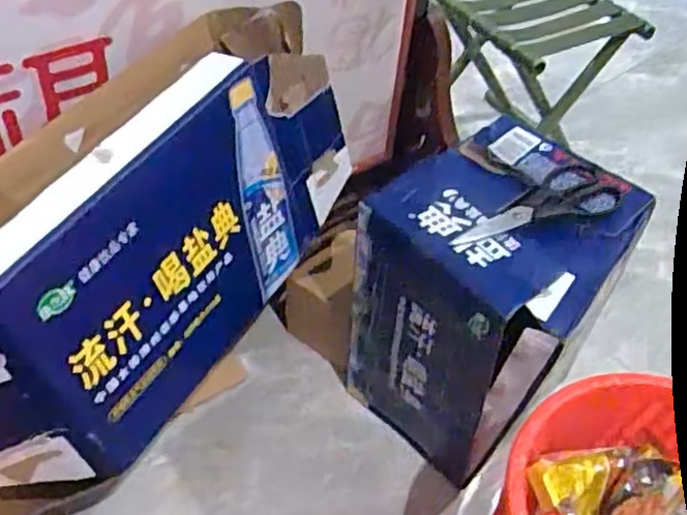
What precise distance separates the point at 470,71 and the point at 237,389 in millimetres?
888

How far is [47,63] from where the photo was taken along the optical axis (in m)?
0.598

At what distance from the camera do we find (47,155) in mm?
575

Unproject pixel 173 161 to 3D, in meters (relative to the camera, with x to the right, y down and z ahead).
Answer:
(-0.149, -0.084, 0.615)

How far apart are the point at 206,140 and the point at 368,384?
16.70 inches

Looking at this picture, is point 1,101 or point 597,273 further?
point 597,273

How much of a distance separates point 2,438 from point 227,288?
0.796 ft

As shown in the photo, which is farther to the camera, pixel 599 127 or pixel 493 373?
pixel 599 127

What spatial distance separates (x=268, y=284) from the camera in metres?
0.772

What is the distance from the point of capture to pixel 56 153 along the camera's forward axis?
0.578 m

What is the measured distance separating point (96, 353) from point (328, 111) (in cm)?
37.8

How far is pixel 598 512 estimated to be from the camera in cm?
65.7

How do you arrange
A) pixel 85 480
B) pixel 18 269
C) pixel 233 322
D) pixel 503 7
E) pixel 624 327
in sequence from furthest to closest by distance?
pixel 503 7 > pixel 624 327 > pixel 233 322 > pixel 85 480 > pixel 18 269

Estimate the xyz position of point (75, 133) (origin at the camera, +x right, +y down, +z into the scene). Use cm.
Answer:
(-22.3, -10.2, 58.3)

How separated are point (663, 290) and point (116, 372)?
0.931 meters

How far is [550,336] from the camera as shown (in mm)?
621

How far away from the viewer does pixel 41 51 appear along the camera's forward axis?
588 millimetres

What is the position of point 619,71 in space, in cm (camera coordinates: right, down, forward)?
(65.9, -44.4, 168.1)

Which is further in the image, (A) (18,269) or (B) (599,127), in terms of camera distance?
(B) (599,127)

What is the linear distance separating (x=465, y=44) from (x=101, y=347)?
2.900ft

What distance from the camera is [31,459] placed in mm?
604

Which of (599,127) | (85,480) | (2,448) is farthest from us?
(599,127)

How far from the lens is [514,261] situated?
2.172 feet
